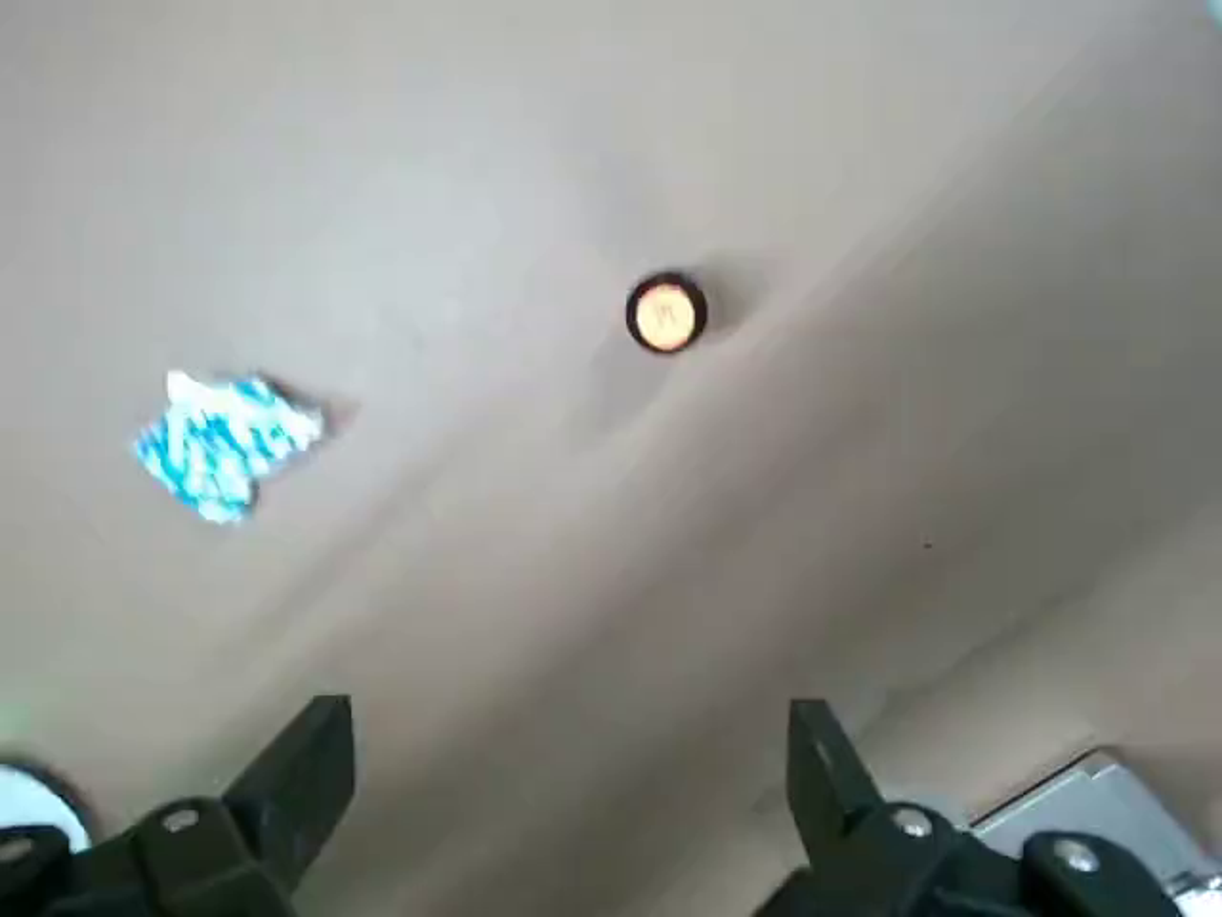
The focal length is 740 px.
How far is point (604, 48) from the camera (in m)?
0.427
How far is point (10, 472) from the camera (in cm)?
53.0
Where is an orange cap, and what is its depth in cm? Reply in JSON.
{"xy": [667, 316], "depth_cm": 38.0}
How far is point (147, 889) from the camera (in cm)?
8.4
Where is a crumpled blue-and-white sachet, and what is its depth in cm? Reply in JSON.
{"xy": [220, 440], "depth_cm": 49.6}
